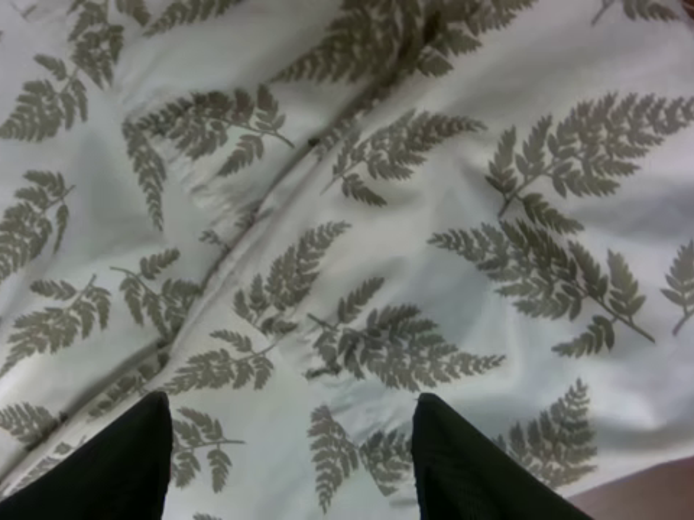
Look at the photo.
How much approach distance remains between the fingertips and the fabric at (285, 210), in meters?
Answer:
~0.149 meters
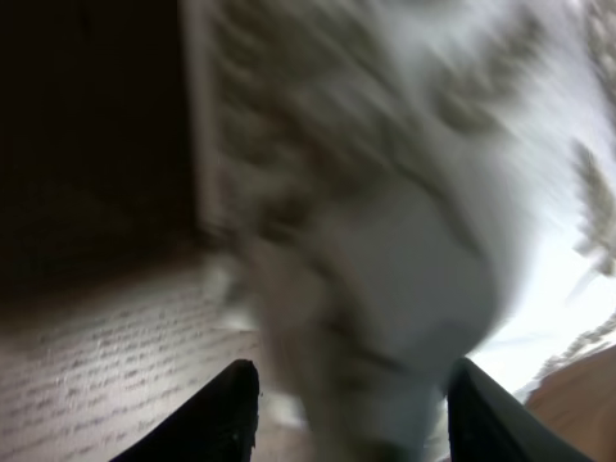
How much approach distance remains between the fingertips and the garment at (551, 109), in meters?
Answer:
~0.119 meters
